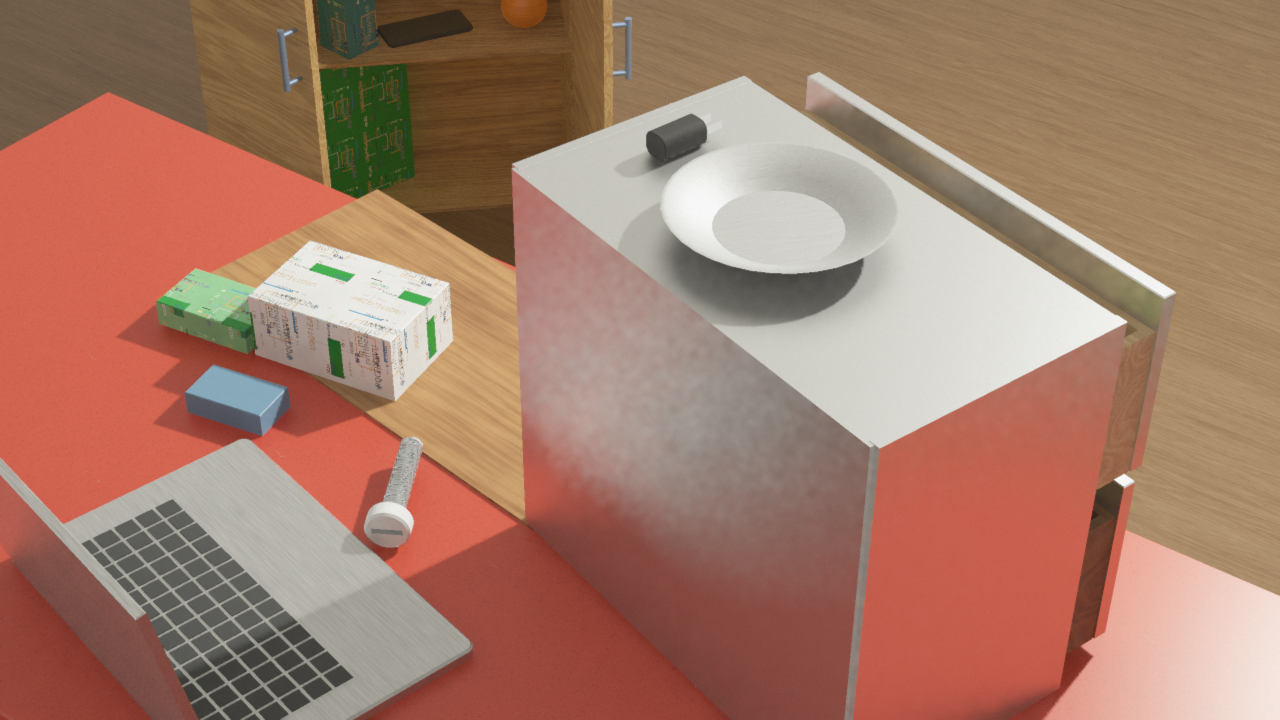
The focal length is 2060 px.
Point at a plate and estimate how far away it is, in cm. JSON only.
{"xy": [780, 207], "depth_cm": 143.8}
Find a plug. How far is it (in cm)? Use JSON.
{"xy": [679, 136], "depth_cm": 148.6}
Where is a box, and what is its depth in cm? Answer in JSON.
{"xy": [351, 319], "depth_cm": 180.1}
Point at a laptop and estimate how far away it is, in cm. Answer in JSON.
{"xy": [231, 596], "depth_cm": 160.8}
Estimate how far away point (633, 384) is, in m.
1.453
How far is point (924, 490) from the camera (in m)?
1.291
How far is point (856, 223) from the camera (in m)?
1.416
